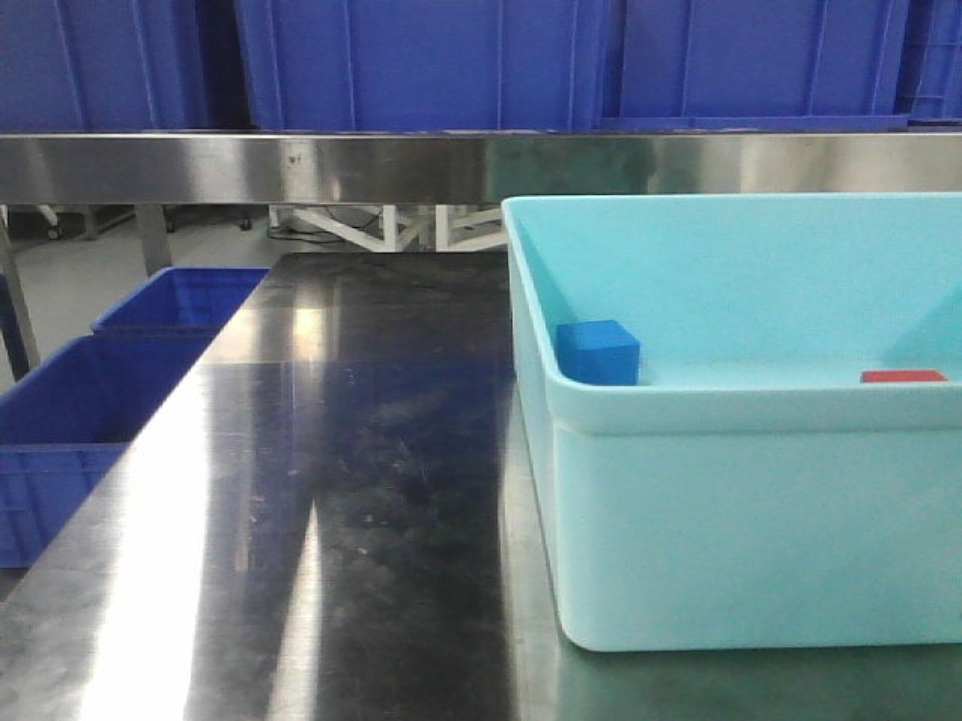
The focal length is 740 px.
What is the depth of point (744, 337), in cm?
44.1
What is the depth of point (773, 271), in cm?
42.8
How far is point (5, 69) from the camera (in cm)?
66.2
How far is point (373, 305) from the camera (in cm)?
68.9
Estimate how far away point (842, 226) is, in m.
0.420
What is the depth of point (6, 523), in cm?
86.5
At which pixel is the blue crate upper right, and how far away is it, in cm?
(665, 65), 78.3 cm
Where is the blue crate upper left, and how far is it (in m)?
(66, 65), 0.657 m
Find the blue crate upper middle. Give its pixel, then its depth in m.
(308, 66), 0.681 m
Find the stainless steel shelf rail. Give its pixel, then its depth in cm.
(203, 168), 63.3 cm
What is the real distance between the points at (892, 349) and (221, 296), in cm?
125.2
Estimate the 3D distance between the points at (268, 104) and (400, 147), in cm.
15.9
